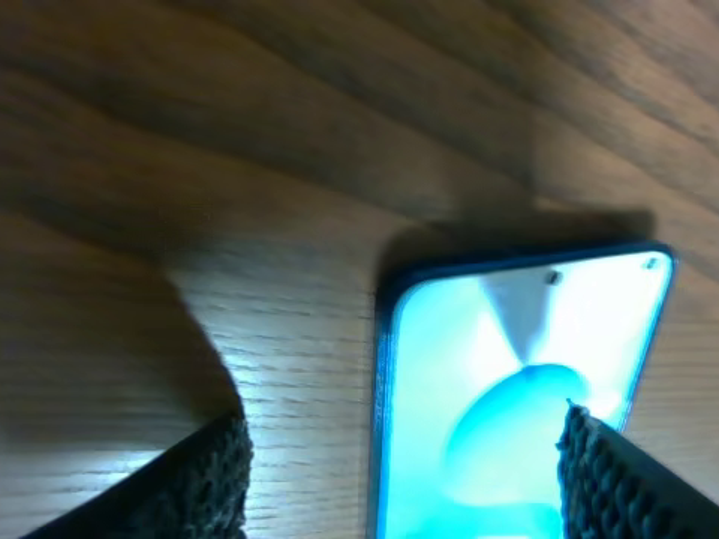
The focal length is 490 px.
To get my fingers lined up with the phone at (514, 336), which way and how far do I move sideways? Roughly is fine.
2cm right, roughly.
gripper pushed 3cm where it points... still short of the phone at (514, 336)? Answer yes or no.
no
